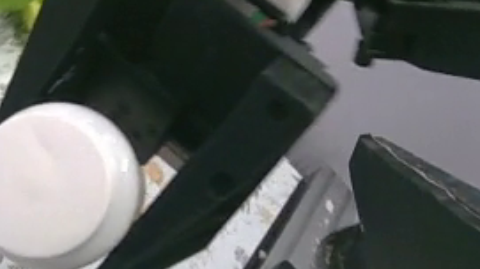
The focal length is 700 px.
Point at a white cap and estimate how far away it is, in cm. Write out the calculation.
Position in the image: (54, 190)
Edge pixels: (9, 117), (102, 256)
Size in the image = sqrt((102 - 9)^2 + (256 - 117)^2) = 167 px
True size: about 4.5 cm
Depth = focal length * true size / size in the image = 700 * 4.5 / 167 = 18.9 cm
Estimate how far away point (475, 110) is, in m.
0.696
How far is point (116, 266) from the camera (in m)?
0.231
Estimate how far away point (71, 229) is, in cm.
18.0
